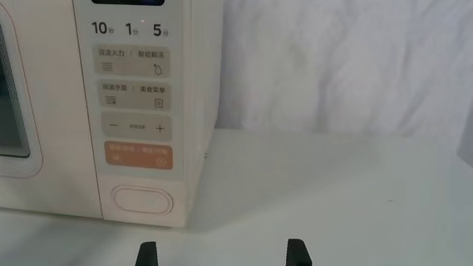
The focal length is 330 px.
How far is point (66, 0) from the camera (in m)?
0.23
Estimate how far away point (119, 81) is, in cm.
24.8
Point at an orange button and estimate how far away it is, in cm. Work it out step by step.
Position in the image: (120, 154)
Endpoints: (106, 152), (172, 158)
Size in pixels = √((172 - 106)² + (158 - 152)²) = 66 px
Physical size ≈ 5.7 cm
Distance = focal length · physical size / size in pixels = 330 · 5.7 / 66 = 28.5 cm
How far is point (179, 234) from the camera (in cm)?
31.7
